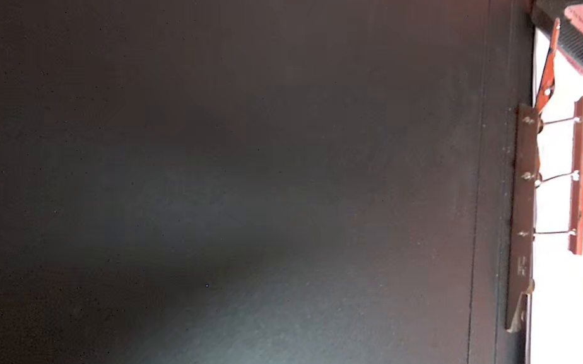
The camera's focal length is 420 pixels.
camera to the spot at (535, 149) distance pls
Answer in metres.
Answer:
About 0.180 m.
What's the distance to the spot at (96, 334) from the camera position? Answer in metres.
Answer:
About 0.090 m.
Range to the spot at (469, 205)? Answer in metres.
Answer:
About 0.154 m.
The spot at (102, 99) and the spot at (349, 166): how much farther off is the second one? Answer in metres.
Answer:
About 0.030 m.
